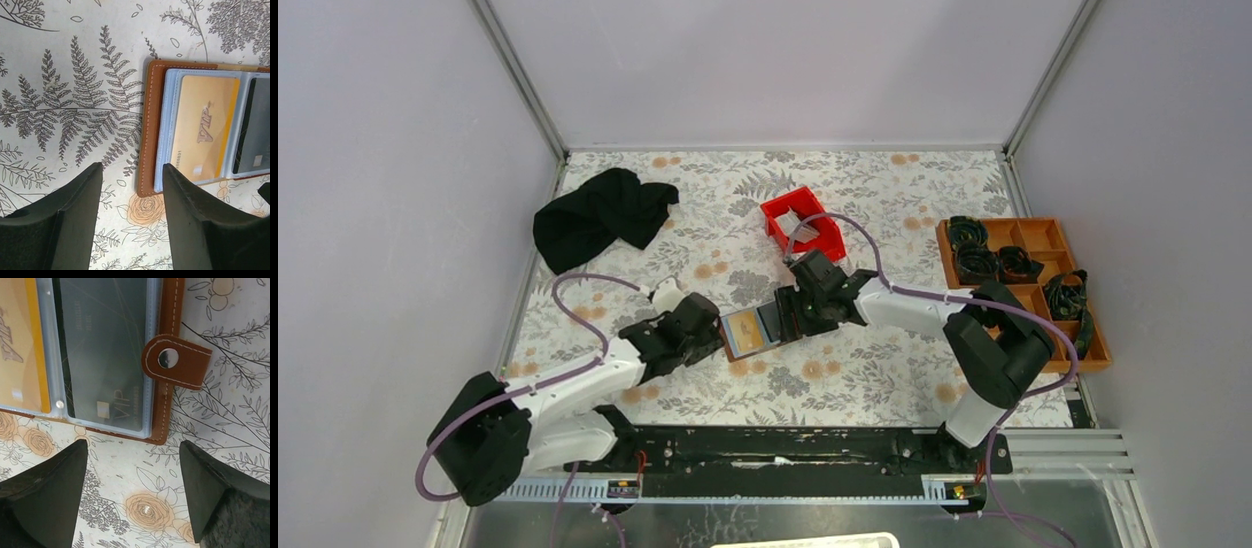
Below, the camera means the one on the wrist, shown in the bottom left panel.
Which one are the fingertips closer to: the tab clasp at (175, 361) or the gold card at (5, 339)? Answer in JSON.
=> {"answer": "tab clasp"}
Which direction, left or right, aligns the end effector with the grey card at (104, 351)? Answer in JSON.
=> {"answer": "left"}
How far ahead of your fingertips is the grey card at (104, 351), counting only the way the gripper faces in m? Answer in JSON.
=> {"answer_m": 0.032}
